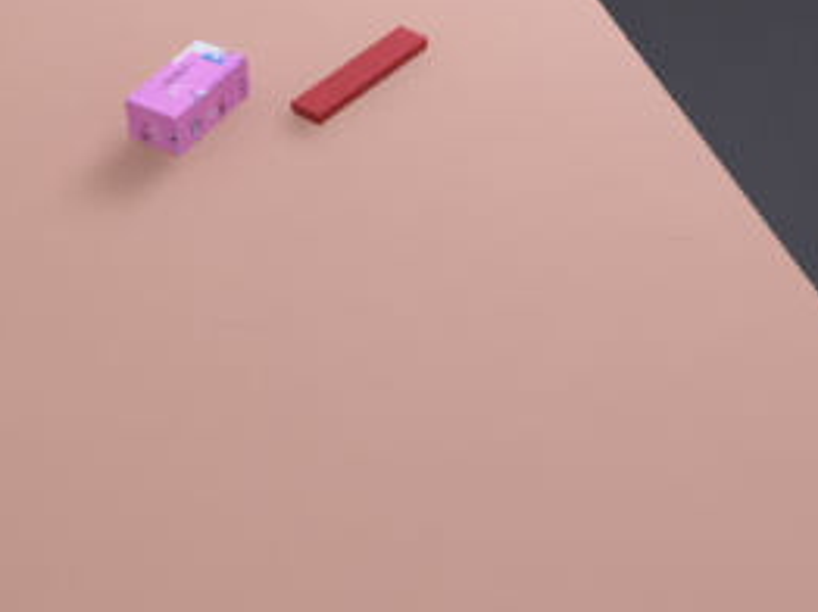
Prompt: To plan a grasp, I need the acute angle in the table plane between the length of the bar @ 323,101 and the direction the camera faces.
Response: ~40 deg.

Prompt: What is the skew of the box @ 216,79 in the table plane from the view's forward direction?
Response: ~32 deg.

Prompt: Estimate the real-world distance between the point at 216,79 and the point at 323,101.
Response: ~7 centimeters.

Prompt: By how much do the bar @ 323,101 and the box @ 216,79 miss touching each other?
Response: ~3 centimeters.

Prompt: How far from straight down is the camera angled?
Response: ~46 deg.

